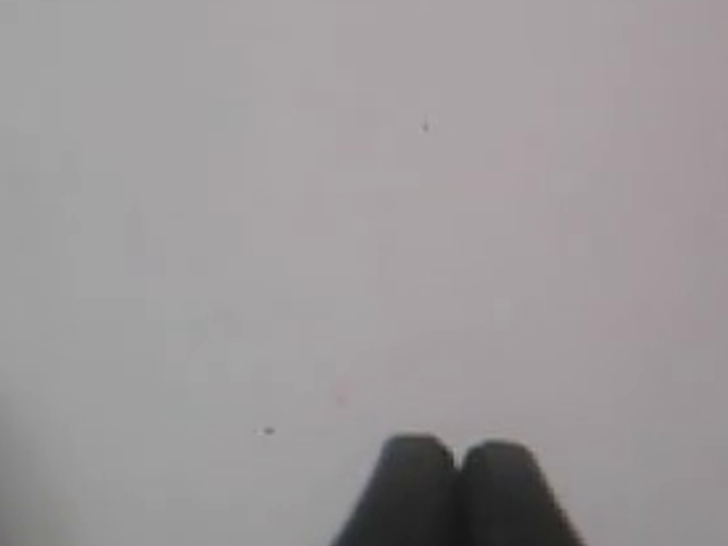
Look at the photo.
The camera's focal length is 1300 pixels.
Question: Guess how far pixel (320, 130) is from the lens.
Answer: 0.359 metres

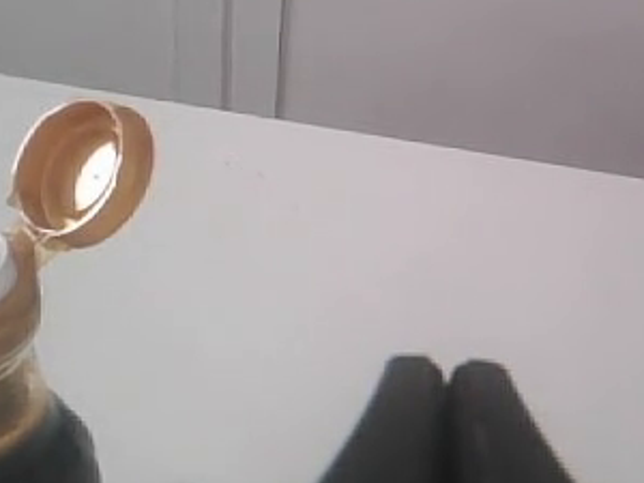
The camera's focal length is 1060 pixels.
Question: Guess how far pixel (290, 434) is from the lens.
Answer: 0.548 metres

